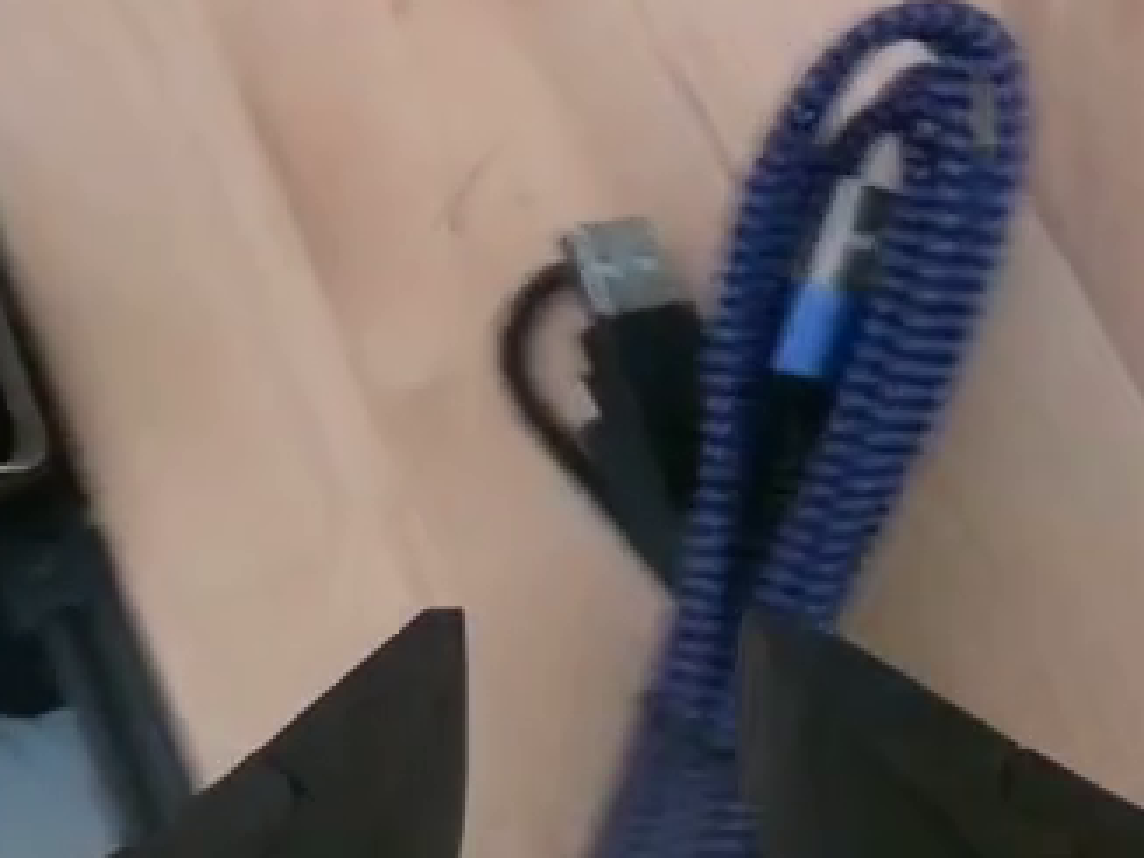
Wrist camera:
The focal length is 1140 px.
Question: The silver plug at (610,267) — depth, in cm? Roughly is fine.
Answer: Approximately 15 cm.

